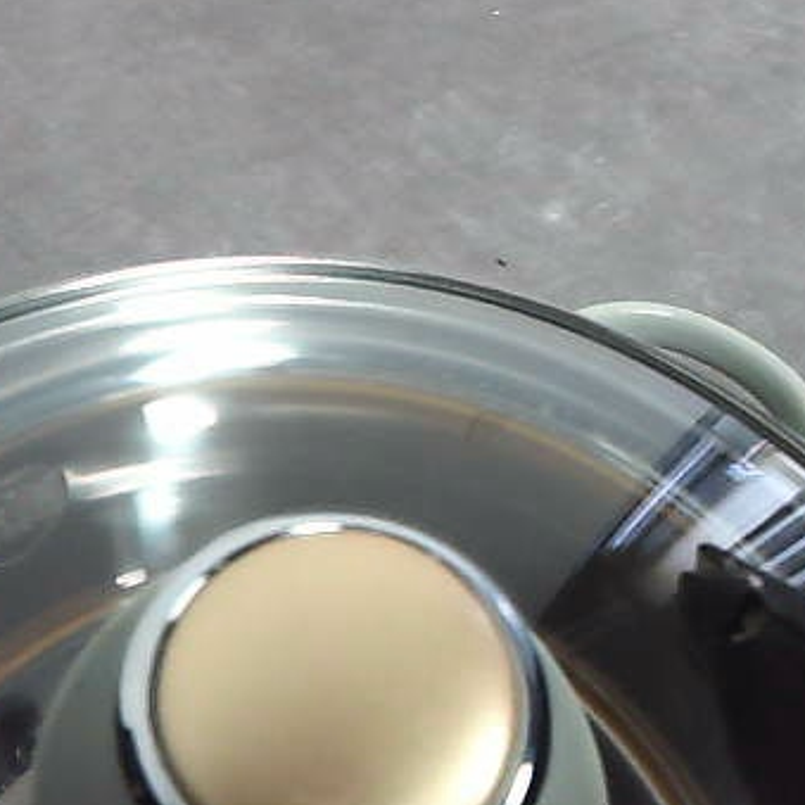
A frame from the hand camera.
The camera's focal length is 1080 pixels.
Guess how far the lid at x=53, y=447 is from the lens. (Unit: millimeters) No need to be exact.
around 215 millimetres
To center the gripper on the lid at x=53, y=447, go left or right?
left
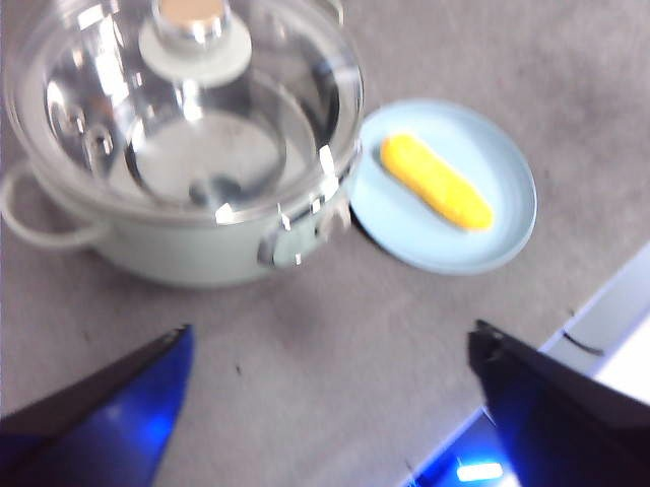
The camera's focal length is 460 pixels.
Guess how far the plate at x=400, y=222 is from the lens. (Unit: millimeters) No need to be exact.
around 456 millimetres
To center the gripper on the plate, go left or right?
right
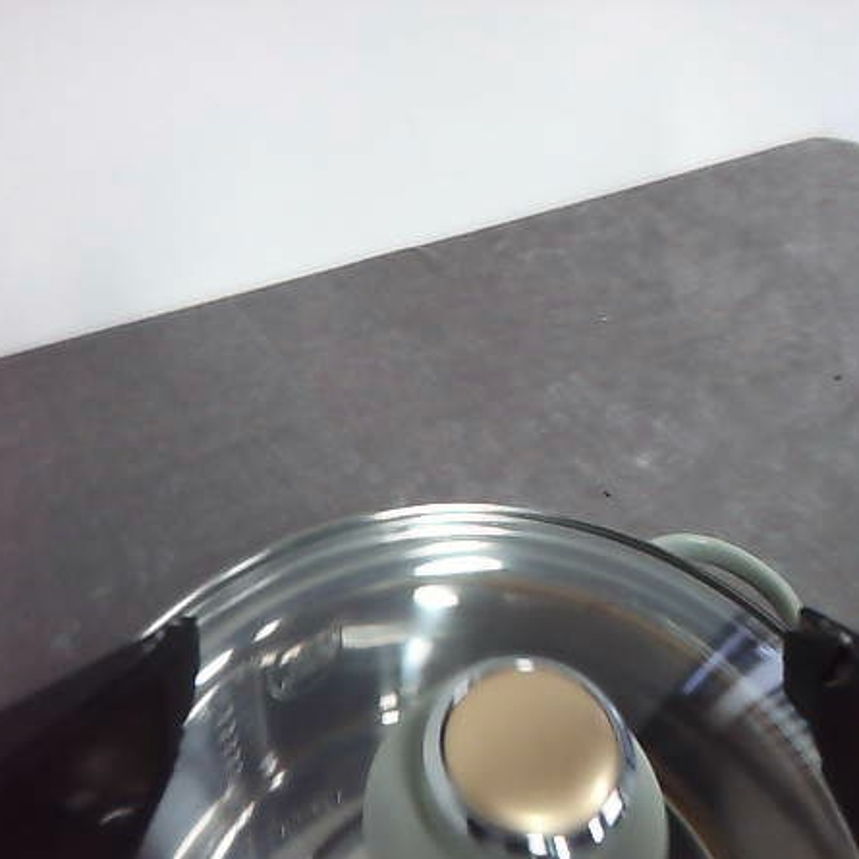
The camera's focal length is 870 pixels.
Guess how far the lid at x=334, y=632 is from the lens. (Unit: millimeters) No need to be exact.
around 297 millimetres
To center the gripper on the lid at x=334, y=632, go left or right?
left
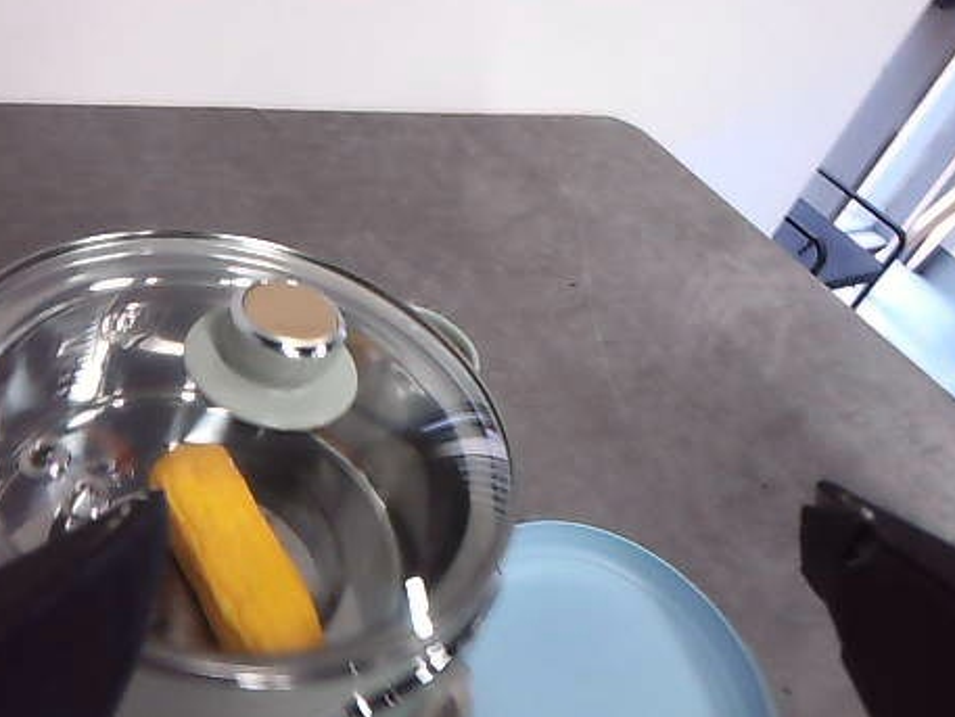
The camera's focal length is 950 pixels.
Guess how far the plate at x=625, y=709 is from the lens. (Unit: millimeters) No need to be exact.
around 523 millimetres
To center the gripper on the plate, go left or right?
right
